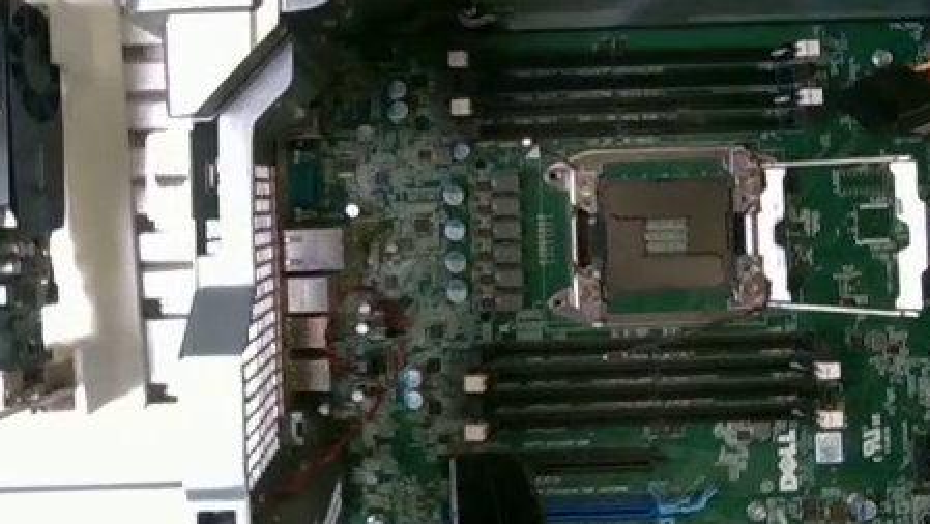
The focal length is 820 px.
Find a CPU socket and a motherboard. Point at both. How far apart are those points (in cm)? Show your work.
CPU socket: at (659, 235), depth: about 35.6 cm
Motherboard: at (622, 257), depth: about 35.6 cm
Offset across the image: about 1.9 cm
Depth offset = 35.6 - 35.6 = 0.0 cm
Distance = sqrt(offset across the image^2 + depth offset^2) = sqrt(1.9^2 + 0.0^2) = 1.9 cm
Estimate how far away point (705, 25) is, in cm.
35.7
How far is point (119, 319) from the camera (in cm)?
37.6
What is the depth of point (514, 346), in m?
0.35
